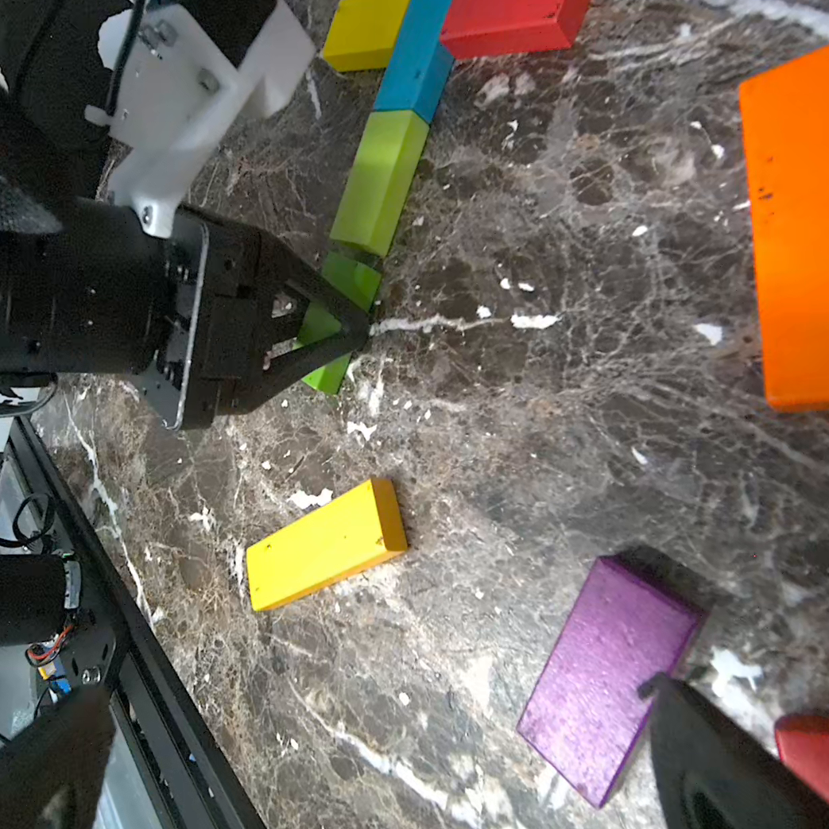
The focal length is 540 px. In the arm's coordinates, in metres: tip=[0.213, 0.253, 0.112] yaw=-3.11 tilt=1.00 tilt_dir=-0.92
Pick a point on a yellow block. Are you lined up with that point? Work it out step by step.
Yellow block: at (337, 542)
Spot straight below the gripper: (572, 658)
Error right in the picture ≈ -0.099 m
Error up in the picture ≈ 0.034 m
Picture right, in the arm's axes = (cos(yaw), sin(yaw)) = (cos(-3.11), sin(-3.11)) = (-1.000, -0.032)
Picture up, in the arm's axes = (-sin(yaw), cos(yaw)) = (0.032, -1.000)
Move = error right × picture right + error up × picture up = -0.099 × (-1.000, -0.032) + 0.034 × (0.032, -1.000) = (0.100, -0.031) m
Goal = tip + move = (0.213, 0.253) + (0.100, -0.031) = (0.313, 0.222) m
Distance to move = √(0.100² + (-0.031)²) = 0.105 m
Lined up (within 0.02 m)? 0.105 ≥ 0.02, so no
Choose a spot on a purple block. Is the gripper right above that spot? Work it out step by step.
Purple block: at (628, 632)
Spot straight below the gripper: (572, 658)
Error right in the picture ≈ 0.016 m
Error up in the picture ≈ 0.007 m
Picture right, in the arm's axes = (cos(yaw), sin(yaw)) = (cos(-3.11), sin(-3.11)) = (-1.000, -0.032)
Picture up, in the arm's axes = (-sin(yaw), cos(yaw)) = (0.032, -1.000)
Move = error right × picture right + error up × picture up = 0.016 × (-1.000, -0.032) + 0.007 × (0.032, -1.000) = (-0.016, -0.008) m
Goal = tip + move = (0.213, 0.253) + (-0.016, -0.008) = (0.197, 0.245) m
Distance to move = √((-0.016)² + (-0.008)²) = 0.018 m
Lined up (within 0.02 m)? 0.018 < 0.02, so yes
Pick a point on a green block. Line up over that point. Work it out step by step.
Green block: at (395, 135)
Spot straight below the gripper: (572, 658)
Error right in the picture ≈ -0.059 m
Error up in the picture ≈ 0.205 m
Picture right, in the arm's axes = (cos(yaw), sin(yaw)) = (cos(-3.11), sin(-3.11)) = (-1.000, -0.032)
Picture up, in the arm's axes = (-sin(yaw), cos(yaw)) = (0.032, -1.000)
Move = error right × picture right + error up × picture up = -0.059 × (-1.000, -0.032) + 0.205 × (0.032, -1.000) = (0.066, -0.203) m
Goal = tip + move = (0.213, 0.253) + (0.066, -0.203) = (0.279, 0.050) m
Distance to move = √(0.066² + (-0.203)²) = 0.213 m
Lined up already (within 0.02 m)? 0.213 ≥ 0.02, so no
